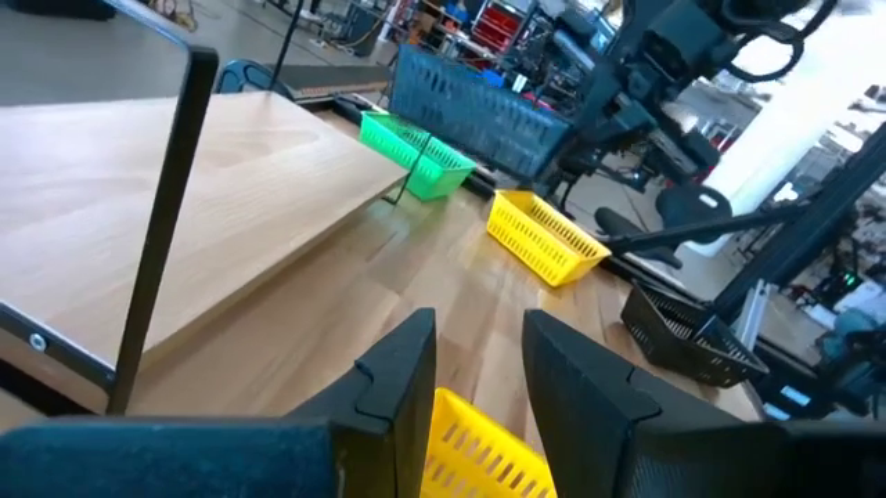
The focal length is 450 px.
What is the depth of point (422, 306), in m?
0.402
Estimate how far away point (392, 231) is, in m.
0.489
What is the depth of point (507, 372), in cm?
37.9
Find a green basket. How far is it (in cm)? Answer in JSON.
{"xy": [389, 136], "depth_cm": 60.7}
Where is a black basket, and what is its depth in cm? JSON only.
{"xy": [706, 354], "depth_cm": 52.5}
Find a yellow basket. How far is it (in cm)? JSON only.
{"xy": [481, 464], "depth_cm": 23.8}
